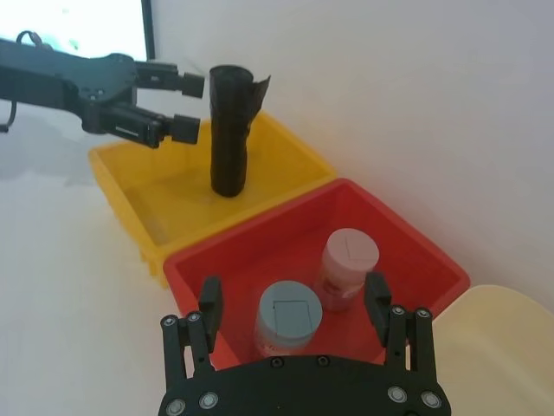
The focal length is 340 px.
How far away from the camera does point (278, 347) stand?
0.262m

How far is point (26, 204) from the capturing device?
1.317ft

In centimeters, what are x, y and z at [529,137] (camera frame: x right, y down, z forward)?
(22.8, -6.3, 30.6)

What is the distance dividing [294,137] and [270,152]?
0.161 feet

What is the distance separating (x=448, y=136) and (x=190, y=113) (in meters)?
0.411

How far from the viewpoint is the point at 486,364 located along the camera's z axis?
0.344 m

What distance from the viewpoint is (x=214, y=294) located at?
0.516 feet

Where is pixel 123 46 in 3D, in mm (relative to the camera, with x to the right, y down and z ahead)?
(-388, -405, 852)

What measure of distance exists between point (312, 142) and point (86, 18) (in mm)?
673

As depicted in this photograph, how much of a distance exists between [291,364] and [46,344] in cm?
28.8

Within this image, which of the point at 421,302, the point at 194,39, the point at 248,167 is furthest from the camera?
the point at 194,39

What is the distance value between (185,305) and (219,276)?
0.085 m

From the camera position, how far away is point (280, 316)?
0.258 meters

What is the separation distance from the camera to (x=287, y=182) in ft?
1.581

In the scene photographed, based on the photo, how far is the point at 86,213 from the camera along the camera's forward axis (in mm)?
405

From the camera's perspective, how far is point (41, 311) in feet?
1.038

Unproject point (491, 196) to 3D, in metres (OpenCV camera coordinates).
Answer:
(0.220, -0.011, 0.349)

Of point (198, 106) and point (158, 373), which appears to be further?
point (198, 106)

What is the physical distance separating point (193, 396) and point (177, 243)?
21.8cm

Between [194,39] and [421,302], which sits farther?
[194,39]

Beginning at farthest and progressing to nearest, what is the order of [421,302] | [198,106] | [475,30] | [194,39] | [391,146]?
[194,39] > [198,106] > [391,146] > [421,302] > [475,30]

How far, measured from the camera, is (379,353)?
33.5 cm

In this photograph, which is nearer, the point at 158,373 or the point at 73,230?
the point at 158,373
